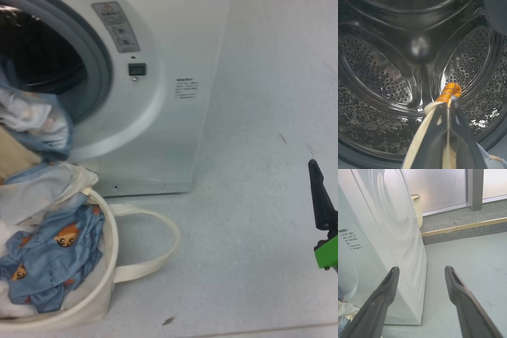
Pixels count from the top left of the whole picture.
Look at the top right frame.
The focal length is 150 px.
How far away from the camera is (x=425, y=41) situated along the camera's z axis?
17.69 inches

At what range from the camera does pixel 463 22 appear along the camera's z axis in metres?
0.416

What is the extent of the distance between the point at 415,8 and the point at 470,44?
0.587ft

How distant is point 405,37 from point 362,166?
32.5 centimetres

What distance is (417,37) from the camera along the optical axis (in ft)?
1.460

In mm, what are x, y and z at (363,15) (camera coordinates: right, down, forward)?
(-146, -173, 423)

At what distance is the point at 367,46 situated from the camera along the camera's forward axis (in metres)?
0.467

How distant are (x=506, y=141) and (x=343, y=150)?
0.842ft

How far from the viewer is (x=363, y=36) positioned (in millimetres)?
455

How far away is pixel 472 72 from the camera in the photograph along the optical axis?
0.461 metres

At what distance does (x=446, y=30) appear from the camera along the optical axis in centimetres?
43.3

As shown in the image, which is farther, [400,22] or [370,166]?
[400,22]

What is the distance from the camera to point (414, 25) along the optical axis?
428 mm

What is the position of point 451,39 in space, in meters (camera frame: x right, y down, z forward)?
(0.084, -0.130, 0.447)

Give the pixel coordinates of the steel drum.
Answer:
(378, 72)

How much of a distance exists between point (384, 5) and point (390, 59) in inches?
5.92

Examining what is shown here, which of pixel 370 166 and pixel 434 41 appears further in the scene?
pixel 434 41
